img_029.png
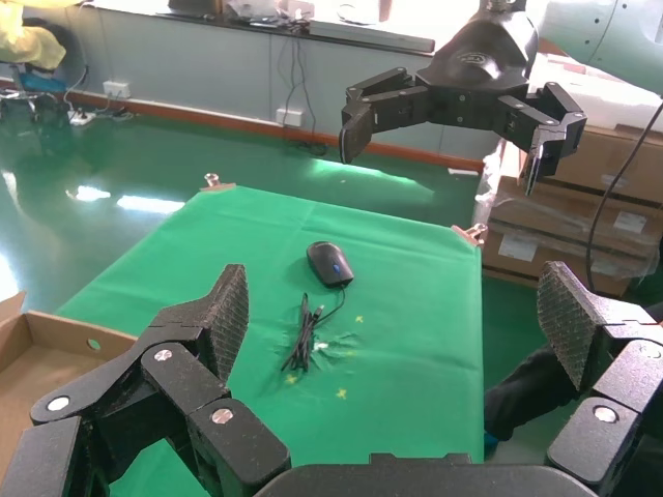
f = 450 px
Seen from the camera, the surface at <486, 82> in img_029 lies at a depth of 0.31m.
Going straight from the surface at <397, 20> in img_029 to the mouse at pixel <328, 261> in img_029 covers 2.48m.
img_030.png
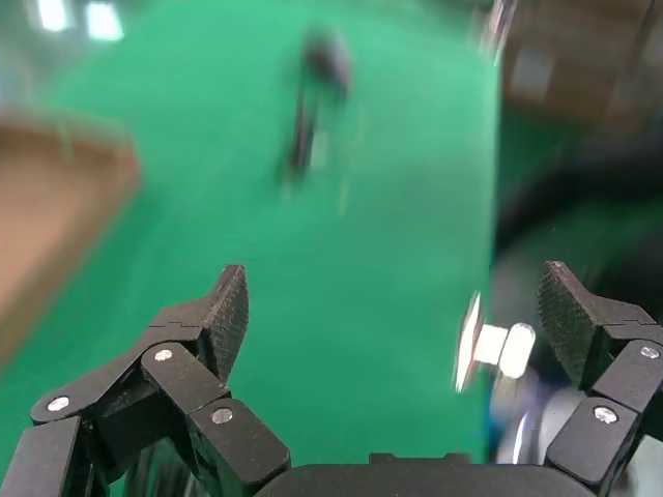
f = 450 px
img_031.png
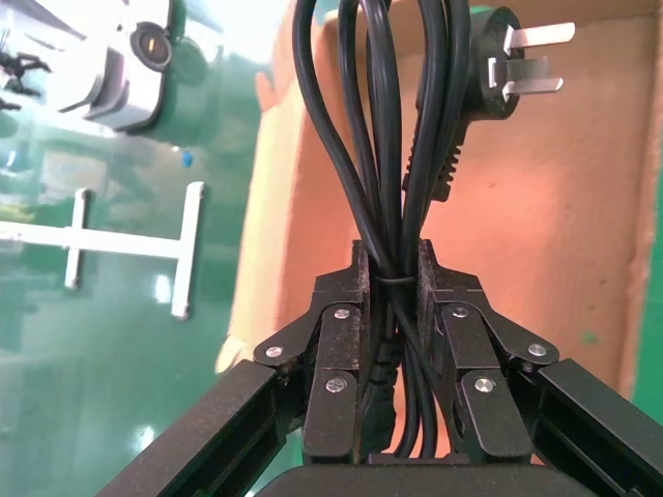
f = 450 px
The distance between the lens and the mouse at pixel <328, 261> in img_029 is 0.75m.
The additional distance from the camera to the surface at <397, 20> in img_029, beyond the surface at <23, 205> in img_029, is 0.48m.
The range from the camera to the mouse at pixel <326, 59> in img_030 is 0.50m.
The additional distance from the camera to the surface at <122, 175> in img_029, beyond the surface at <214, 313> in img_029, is 2.42m.
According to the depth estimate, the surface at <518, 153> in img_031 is 0.26m from the camera.
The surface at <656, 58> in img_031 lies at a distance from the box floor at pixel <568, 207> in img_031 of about 0.08m.
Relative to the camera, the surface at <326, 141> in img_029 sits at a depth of 3.03m.
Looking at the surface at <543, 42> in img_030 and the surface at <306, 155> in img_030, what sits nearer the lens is the surface at <306, 155> in img_030.
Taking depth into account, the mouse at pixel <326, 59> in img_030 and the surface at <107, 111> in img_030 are 0.23m apart.
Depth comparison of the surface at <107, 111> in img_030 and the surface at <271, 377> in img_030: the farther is the surface at <107, 111> in img_030.
